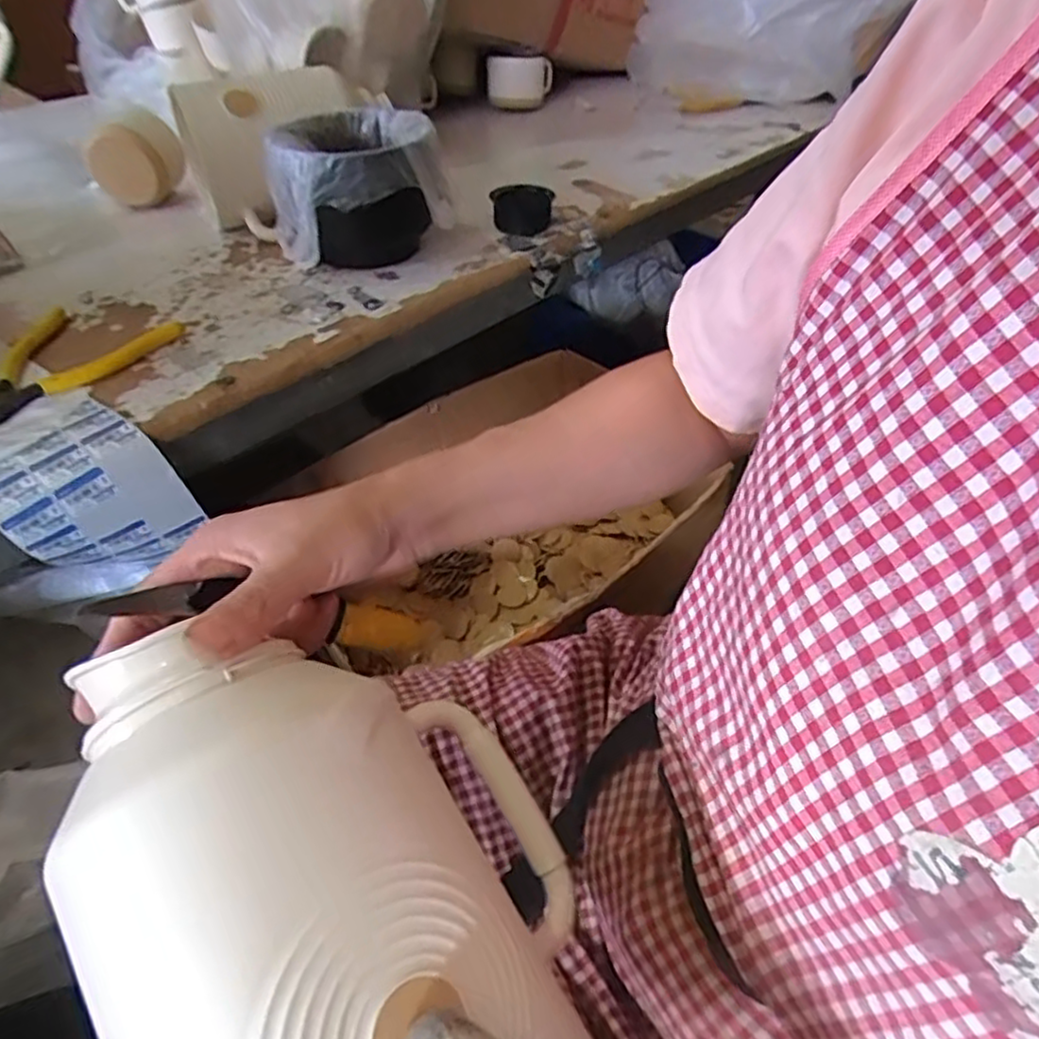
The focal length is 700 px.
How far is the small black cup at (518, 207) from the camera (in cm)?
75.3
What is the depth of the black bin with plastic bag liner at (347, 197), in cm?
67.7
